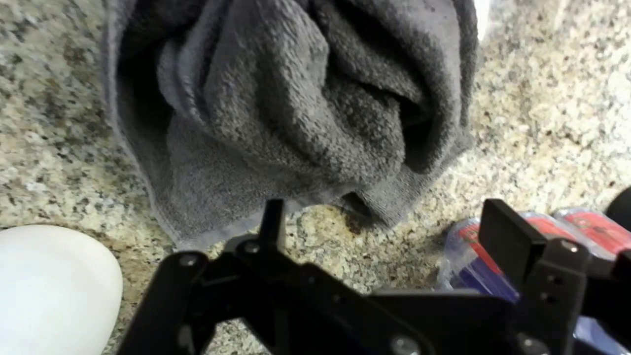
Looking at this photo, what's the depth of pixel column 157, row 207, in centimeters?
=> 30.5 cm from the camera.
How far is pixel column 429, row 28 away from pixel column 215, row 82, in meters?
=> I'd say 0.125 m.
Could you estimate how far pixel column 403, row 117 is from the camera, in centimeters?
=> Its depth is about 26.5 cm.
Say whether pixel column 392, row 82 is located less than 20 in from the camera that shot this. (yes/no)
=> yes
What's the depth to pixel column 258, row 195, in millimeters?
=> It's 329 mm away.
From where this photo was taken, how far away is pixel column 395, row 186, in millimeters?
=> Estimated at 342 mm.
